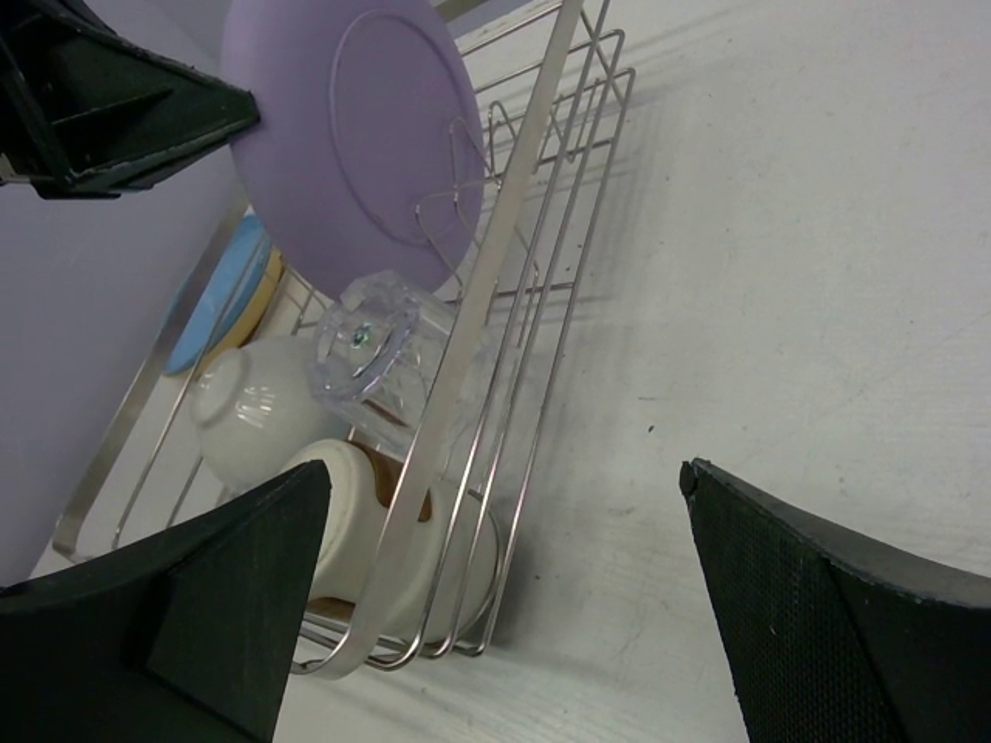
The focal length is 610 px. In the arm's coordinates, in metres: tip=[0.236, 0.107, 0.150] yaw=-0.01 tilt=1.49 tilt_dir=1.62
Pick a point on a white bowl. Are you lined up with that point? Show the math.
White bowl: at (256, 414)
Going straight down, the gripper lands at: (714, 586)
Offset right in the image ≈ -0.228 m
Offset up in the image ≈ 0.119 m
Image right, in the arm's axes = (cos(yaw), sin(yaw)) = (cos(-0.01), sin(-0.01)) = (1.000, -0.010)
Image up, in the arm's axes = (-sin(yaw), cos(yaw)) = (0.010, 1.000)
Move = offset right · image right + offset up · image up = -0.228 · (1.000, -0.010) + 0.119 · (0.010, 1.000) = (-0.227, 0.121) m
Target = tip + move = (0.236, 0.107) + (-0.227, 0.121) = (0.009, 0.228) m
Length of the move = √((-0.227)² + 0.121²) = 0.257 m
Lined up (within 0.02 m)? 0.257 ≥ 0.02, so no
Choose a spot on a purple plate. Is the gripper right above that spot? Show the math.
Purple plate: at (360, 84)
Going straight down, the gripper lands at: (714, 586)
Offset right in the image ≈ -0.077 m
Offset up in the image ≈ 0.220 m
Image right, in the arm's axes = (cos(yaw), sin(yaw)) = (cos(-0.01), sin(-0.01)) = (1.000, -0.010)
Image up, in the arm's axes = (-sin(yaw), cos(yaw)) = (0.010, 1.000)
Move = offset right · image right + offset up · image up = -0.077 · (1.000, -0.010) + 0.220 · (0.010, 1.000) = (-0.075, 0.221) m
Target = tip + move = (0.236, 0.107) + (-0.075, 0.221) = (0.161, 0.328) m
Length of the move = √((-0.075)² + 0.221²) = 0.233 m
Lined up (within 0.02 m)? 0.233 ≥ 0.02, so no
